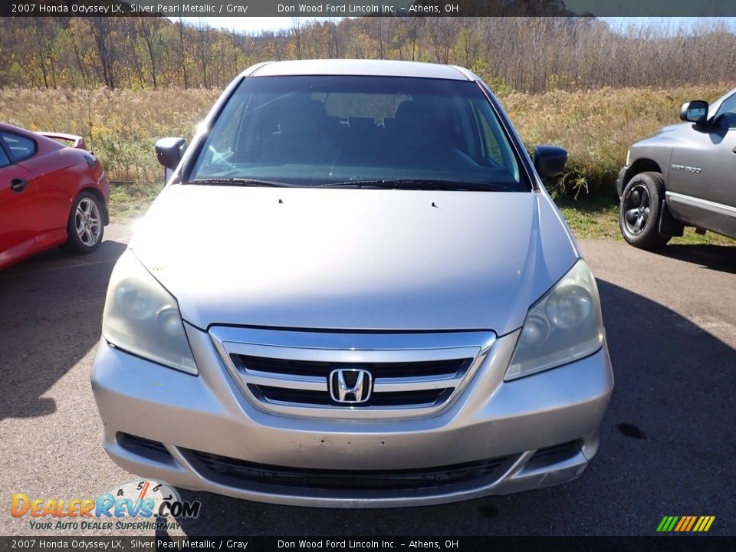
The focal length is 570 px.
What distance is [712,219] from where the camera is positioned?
5082 mm

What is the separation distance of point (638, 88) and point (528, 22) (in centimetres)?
880

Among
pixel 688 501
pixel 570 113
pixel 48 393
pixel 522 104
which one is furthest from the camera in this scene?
pixel 522 104

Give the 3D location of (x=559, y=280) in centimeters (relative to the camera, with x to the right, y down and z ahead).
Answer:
(69, 2, 205)

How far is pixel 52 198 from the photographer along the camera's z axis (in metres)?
5.03

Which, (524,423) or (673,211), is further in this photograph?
(673,211)

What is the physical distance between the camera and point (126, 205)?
25.5ft

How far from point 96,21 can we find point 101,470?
36644 mm

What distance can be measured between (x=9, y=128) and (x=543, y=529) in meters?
5.14

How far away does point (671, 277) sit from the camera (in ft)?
17.1

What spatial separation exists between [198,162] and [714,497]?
282 cm

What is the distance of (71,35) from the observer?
33.8 metres

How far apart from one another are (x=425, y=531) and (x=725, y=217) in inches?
165

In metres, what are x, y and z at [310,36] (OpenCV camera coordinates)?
(-3.59, -14.86, 35.53)

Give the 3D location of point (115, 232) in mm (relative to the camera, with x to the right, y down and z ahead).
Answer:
(-2913, -499, 6605)

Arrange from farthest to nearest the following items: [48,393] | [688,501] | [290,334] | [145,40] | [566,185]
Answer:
1. [145,40]
2. [566,185]
3. [48,393]
4. [688,501]
5. [290,334]

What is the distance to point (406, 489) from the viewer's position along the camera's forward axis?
6.07 ft

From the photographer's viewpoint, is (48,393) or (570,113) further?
(570,113)

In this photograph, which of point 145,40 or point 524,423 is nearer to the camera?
point 524,423

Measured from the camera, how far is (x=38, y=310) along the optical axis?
4.36 m

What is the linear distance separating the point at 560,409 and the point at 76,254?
517 cm

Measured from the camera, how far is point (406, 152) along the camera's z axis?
9.77 feet

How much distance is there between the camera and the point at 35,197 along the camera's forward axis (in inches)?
189
